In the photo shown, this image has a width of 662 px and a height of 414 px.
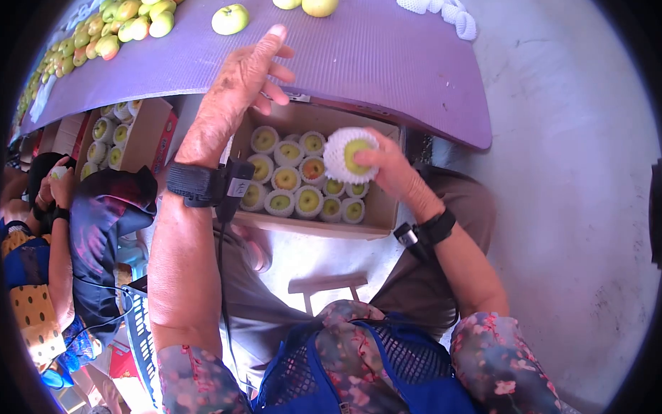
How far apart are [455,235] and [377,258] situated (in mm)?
502

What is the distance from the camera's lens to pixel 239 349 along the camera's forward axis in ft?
0.81

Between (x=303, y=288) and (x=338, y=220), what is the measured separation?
9.77 inches

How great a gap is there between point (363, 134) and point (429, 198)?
0.13 meters

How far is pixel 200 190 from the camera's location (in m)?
0.16

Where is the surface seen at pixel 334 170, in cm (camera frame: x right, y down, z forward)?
(0.4, -4.9, 29.2)

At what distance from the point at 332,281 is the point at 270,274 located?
20.8 cm

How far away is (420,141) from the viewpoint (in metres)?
0.69

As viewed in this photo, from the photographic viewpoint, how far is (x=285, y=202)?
568 mm

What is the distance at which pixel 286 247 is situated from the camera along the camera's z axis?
2.265 feet

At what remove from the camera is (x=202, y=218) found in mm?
178

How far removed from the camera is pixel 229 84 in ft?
0.49

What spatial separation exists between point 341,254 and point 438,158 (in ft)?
1.43

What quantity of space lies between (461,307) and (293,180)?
0.50 meters

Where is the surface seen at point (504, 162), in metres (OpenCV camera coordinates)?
(0.357, -0.095, 0.339)

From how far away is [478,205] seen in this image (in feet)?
1.01

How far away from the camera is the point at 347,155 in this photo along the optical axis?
11.05 inches

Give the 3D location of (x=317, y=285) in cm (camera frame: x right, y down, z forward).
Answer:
(-4.5, 25.5, 68.5)
